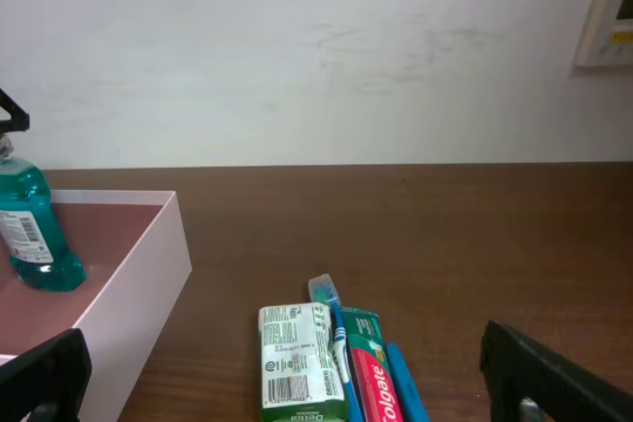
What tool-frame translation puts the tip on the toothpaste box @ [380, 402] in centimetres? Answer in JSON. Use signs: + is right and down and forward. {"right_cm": 6.9, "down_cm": 14.1, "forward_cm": 9.7}
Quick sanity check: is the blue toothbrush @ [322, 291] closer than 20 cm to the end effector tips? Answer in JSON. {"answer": false}
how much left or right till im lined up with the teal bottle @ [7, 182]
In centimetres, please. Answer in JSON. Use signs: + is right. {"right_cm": -22.0}
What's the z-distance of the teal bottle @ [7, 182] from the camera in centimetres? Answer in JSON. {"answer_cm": 31.3}
